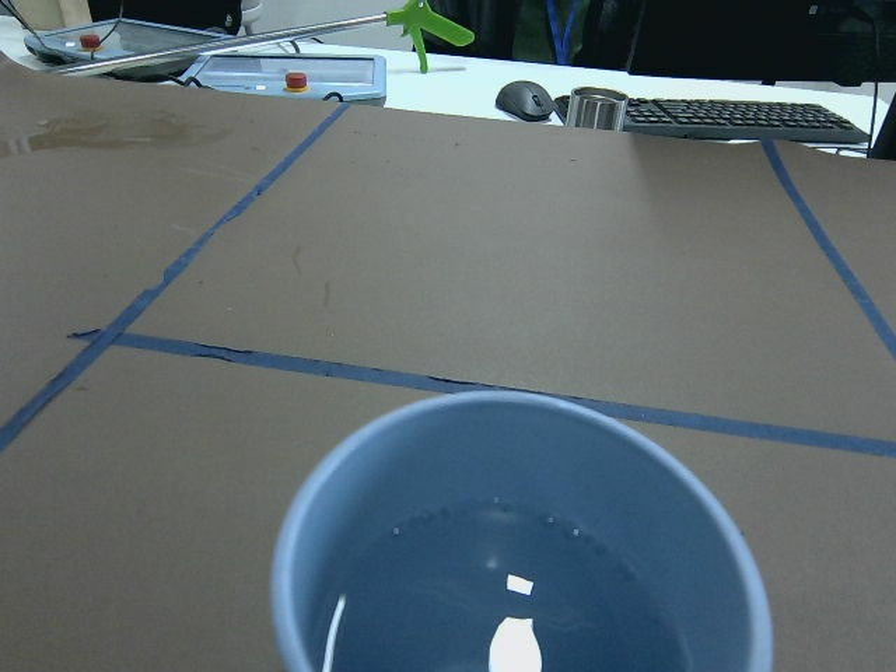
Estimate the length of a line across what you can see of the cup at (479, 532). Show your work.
True size ≈ 8.0 cm
Edge pixels: (280, 532), (739, 532)
Size in pixels = 739 - 280 = 459 px
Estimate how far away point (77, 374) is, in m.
0.296
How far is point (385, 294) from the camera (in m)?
0.364
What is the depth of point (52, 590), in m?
0.209
